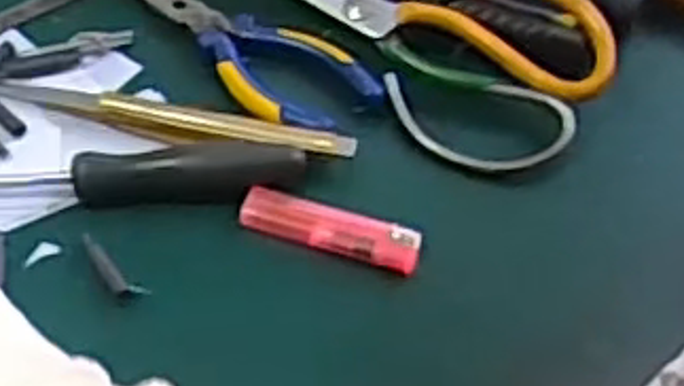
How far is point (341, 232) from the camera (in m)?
0.520
